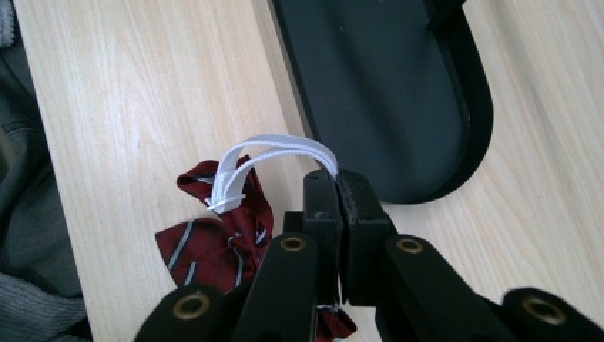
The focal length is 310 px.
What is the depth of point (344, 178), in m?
0.103
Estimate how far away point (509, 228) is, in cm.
27.5
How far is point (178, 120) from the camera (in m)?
0.251
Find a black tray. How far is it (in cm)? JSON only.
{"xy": [386, 66], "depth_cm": 27.5}
